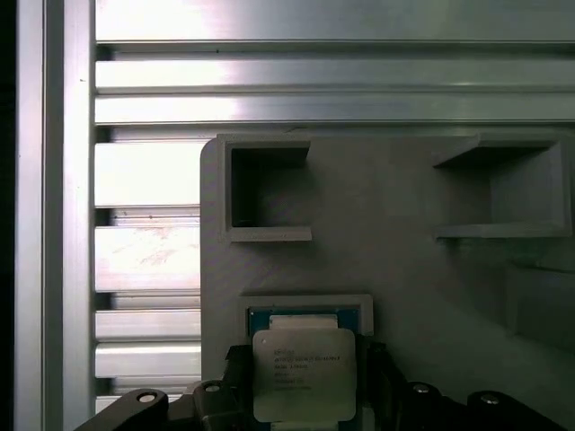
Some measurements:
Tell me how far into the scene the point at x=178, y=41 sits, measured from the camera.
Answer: 172 mm
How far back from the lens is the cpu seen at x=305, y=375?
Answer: 144 mm
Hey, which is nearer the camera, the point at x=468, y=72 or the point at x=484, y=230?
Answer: the point at x=484, y=230
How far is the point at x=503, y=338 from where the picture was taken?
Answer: 164 mm
